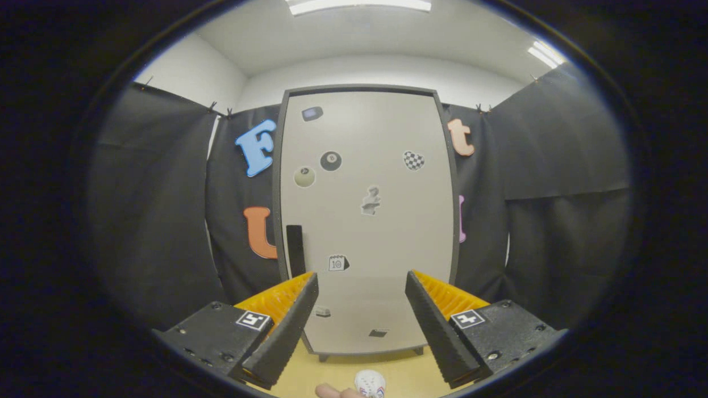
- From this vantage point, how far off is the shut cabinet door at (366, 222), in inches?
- 15.2 in
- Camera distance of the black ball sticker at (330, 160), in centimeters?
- 39.3 cm
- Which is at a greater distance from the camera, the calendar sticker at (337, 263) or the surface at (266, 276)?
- the surface at (266, 276)
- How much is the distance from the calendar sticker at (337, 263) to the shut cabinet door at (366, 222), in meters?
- 0.121 m
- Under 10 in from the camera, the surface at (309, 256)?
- no
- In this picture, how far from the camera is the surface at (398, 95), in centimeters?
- 40.3 cm
